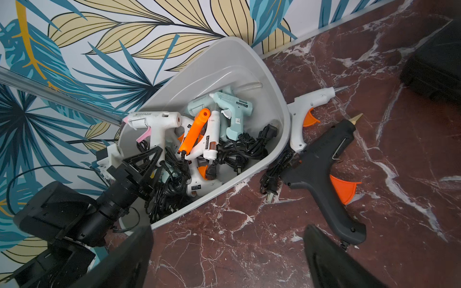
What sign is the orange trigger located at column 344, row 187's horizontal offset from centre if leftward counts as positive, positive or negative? negative
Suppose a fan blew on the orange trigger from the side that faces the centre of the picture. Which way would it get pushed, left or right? right
